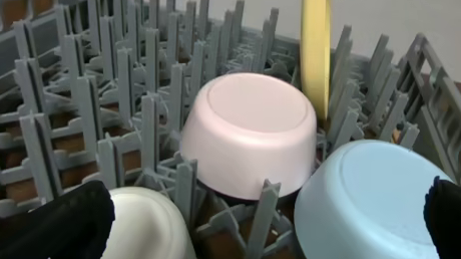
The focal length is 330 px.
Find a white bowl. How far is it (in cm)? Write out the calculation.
Location: (250, 126)
Endpoints: (182, 131), (315, 141)
Size in pixels = √((315 − 182)² + (141 − 131)²) = 133 px
Physical size ≈ 10.3 cm
Distance from the camera = focal length × physical size / size in pixels = 330 × 10.3 / 133 = 25.6 cm
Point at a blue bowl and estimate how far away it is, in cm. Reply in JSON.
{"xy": [359, 222], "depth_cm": 18.0}
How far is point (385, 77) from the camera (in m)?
0.442
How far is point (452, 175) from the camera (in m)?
0.282
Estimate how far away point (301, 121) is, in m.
0.249
